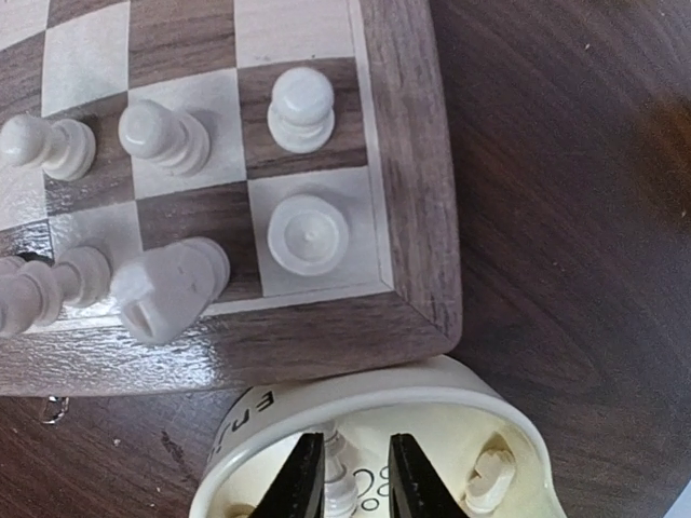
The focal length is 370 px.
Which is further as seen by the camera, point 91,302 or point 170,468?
point 170,468

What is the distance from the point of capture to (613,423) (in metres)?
0.154

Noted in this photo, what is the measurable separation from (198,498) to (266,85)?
0.115m

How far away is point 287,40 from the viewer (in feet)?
0.272

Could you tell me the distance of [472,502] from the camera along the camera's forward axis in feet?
0.392

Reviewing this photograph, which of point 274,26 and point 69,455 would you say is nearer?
point 274,26

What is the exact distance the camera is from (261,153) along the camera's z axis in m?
0.087

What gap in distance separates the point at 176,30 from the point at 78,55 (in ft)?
0.104

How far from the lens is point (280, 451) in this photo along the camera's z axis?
11.2 cm

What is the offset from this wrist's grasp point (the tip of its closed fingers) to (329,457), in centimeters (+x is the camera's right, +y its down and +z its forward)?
(-0.9, 1.4, 2.0)

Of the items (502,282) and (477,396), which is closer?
(477,396)

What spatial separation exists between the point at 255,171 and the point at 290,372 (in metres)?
0.054

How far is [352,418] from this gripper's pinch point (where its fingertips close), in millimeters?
23

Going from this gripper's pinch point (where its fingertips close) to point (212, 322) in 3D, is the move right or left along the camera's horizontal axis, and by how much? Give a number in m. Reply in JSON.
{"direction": "left", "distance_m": 0.038}

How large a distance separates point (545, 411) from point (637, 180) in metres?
0.118

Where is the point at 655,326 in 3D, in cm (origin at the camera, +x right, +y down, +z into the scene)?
(16.7, 3.9, 15.0)

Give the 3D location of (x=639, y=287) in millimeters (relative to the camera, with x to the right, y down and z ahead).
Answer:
(144, 16, 143)

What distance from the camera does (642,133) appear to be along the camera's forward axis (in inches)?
5.24

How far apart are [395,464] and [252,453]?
0.120 ft

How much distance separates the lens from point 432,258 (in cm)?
9.7

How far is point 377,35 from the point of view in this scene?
86mm

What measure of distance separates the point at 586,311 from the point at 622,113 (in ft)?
0.308

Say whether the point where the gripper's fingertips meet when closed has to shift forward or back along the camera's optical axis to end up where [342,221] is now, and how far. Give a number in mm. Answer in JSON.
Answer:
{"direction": "back", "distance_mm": 31}

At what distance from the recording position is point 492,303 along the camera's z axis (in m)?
0.129

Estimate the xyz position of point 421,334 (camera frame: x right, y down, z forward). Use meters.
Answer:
(0.020, 0.022, 0.100)
